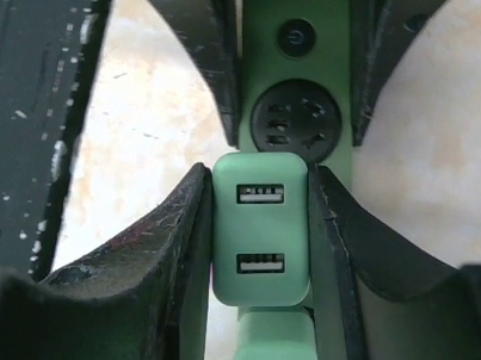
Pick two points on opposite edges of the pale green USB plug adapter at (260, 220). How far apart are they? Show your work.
Real size ≈ 3.9 cm
Opposite edges: (260, 153), (260, 305)
Size in the image = 305 - 153 = 152 px
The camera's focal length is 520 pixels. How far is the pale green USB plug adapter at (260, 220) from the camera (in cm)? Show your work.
Distance from the camera = focal length · real size / size in the image = 520 · 3.9 / 152 = 13.3 cm
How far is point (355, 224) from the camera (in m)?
0.10
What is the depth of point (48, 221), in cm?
23.7
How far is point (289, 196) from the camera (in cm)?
13.3
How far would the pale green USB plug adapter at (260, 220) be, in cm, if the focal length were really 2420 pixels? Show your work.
Distance from the camera = focal length · real size / size in the image = 2420 · 3.9 / 152 = 62.1 cm
